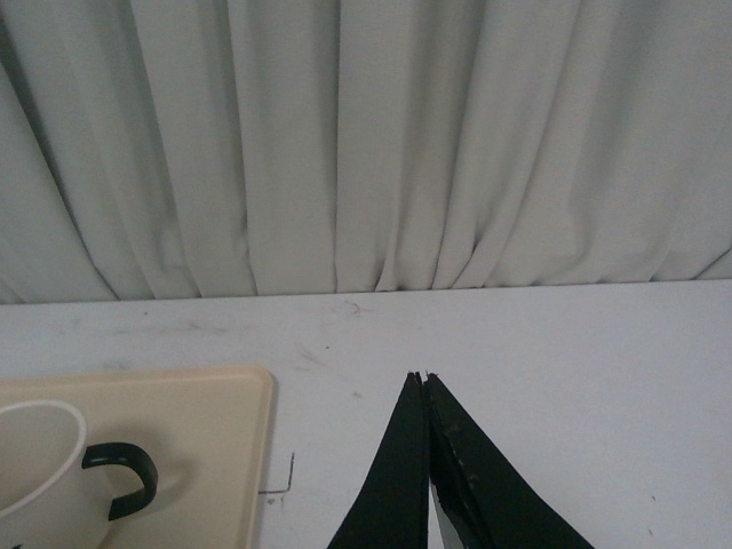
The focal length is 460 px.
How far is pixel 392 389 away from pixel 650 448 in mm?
228

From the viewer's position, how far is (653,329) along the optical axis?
52.0 cm

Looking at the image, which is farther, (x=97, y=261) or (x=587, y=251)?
(x=587, y=251)

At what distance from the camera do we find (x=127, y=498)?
32.3cm

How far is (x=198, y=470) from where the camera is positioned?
36.5 cm

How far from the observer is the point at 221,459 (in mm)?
375

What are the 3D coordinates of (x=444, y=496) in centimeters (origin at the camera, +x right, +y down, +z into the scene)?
(1.3, 3.8, 7.9)

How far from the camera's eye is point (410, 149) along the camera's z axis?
0.462 m

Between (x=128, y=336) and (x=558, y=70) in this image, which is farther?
(x=128, y=336)

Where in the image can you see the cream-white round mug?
(34,475)

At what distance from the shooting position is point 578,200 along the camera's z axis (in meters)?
0.520

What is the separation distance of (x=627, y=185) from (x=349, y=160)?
31.1cm

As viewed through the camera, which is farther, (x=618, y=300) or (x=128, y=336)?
(x=618, y=300)

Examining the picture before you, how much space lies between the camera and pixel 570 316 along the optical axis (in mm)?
543

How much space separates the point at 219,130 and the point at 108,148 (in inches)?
4.15

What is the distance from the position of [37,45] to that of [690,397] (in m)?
0.682

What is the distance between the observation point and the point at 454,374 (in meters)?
0.462

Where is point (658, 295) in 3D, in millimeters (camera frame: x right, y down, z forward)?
(372, 20, 577)
